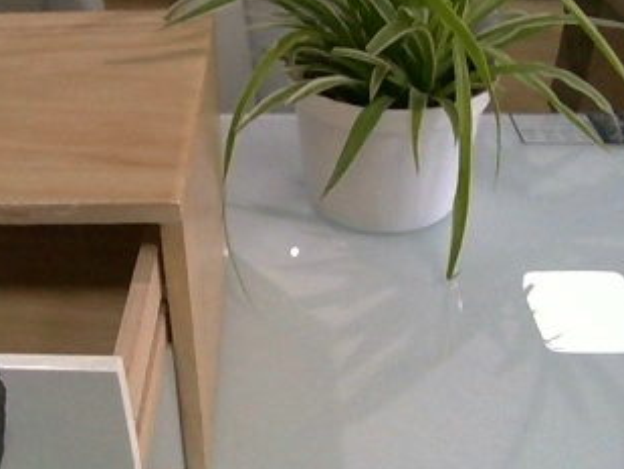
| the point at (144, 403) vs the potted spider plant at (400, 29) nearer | The point at (144, 403). |
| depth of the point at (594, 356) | 610 mm. |
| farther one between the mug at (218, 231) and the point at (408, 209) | No mug visible. |
